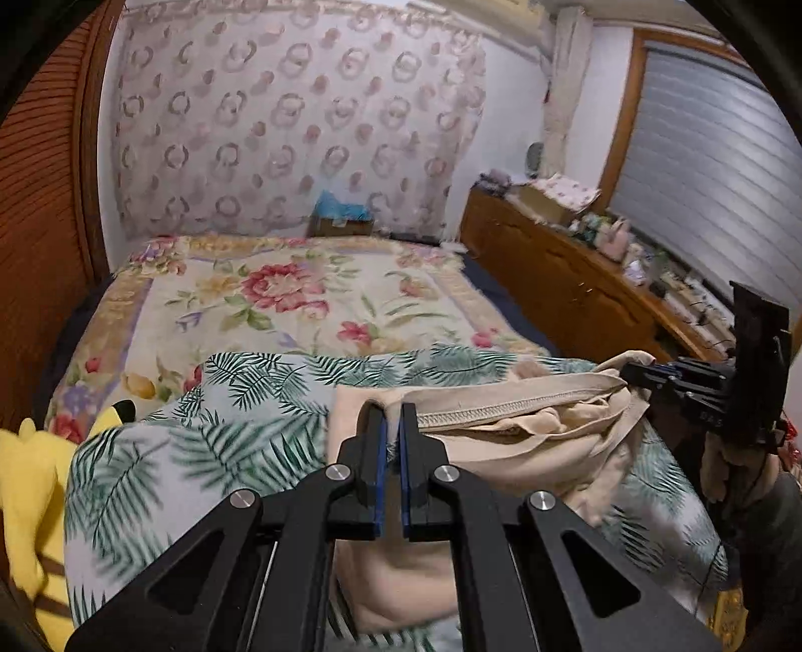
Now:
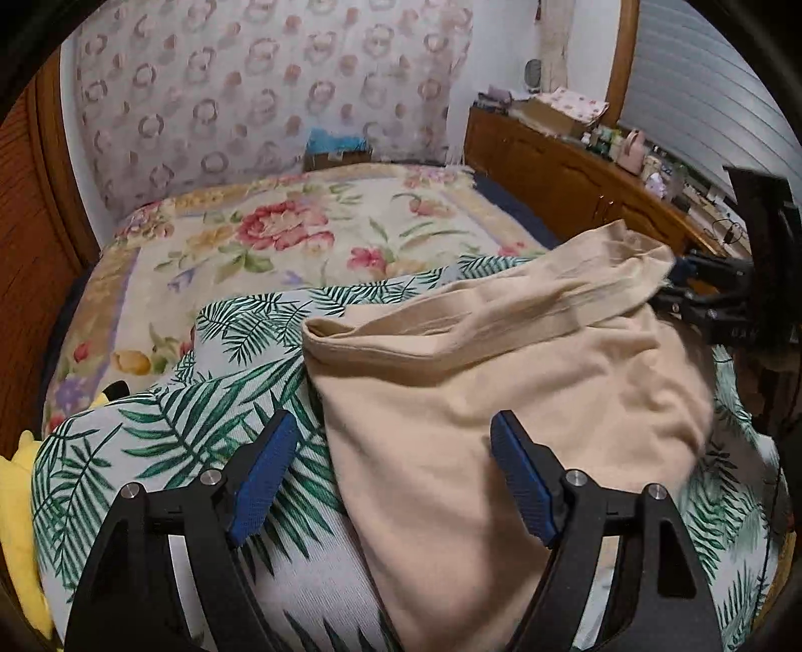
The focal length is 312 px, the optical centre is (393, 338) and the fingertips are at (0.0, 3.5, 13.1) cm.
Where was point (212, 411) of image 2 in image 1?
[241, 442]
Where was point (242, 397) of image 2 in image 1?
[262, 437]
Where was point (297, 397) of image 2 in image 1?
[299, 443]
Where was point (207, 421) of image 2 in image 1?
[238, 448]
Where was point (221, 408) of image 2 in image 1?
[248, 441]
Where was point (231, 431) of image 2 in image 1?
[255, 458]
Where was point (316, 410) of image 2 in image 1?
[312, 454]
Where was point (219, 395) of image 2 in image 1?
[247, 433]
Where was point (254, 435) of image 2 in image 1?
[271, 464]
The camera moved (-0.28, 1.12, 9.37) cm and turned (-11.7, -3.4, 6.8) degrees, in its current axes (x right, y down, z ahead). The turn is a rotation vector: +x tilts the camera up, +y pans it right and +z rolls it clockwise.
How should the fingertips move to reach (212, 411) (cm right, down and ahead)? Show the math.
Match in image 1: (241, 442)
Lens distortion: large, but it mostly cancels out here
Without the rotation = (241, 442) rotated by (11.7, 3.4, -6.8) degrees = (279, 388)
Shift in x = 279 − 212 = 67 px
Pixels from centre = 279 − 393 = -114 px
Depth = (focal length × move right − pixels from centre × move ahead) ÷ shift = (312 × (-0.28) − (-114) × 9.37) ÷ 67 = (-87.36 − (-1068.18)) ÷ 67 = 980.82 ÷ 67 = 14.6 cm
Right of the camera ≈ -9.8 cm
Down from the camera ≈ 4.0 cm
From the fingertips = (right, down, depth) − fingertips = (-9.8, 4.0, 14.6) − (0.0, 3.5, 13.1) = (-9.8, 0.5, 1.5) cm
Would closing now pinch that exact spot? no
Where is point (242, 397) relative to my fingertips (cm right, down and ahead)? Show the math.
Match in image 1: (262, 437)
Lens distortion: large, but it mostly cancels out here
Without the rotation = (262, 437) rotated by (11.7, 3.4, -6.8) degrees = (297, 382)
Shift in x = 297 − 242 = 55 px
Pixels from centre = 297 − 393 = -96 px
Depth = (focal length × move right − pixels from centre × move ahead) ÷ shift = (312 × (-0.28) − (-96) × 9.37) ÷ 55 = (-87.36 − (-899.52)) ÷ 55 = 812.16 ÷ 55 = 14.8 cm
Right of the camera ≈ -7.9 cm
Down from the camera ≈ 3.1 cm
From the fingertips = (right, down, depth) − fingertips = (-7.9, 3.1, 14.8) − (0.0, 3.5, 13.1) = (-7.9, -0.4, 1.7) cm
Would closing now pinch that exact spot? no
